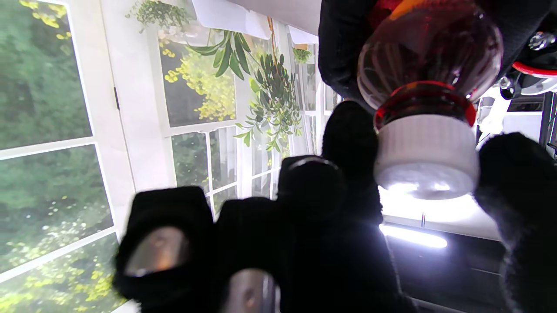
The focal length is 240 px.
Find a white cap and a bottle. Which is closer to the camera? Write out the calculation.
White cap: at (426, 161), depth ≈ 8.5 cm
Bottle: at (432, 52), depth ≈ 10.5 cm
Comparison: 8.5 < 10.5
Closer: white cap
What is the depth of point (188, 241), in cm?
7.3
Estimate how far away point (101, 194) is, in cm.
42.0
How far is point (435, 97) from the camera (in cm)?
9.5
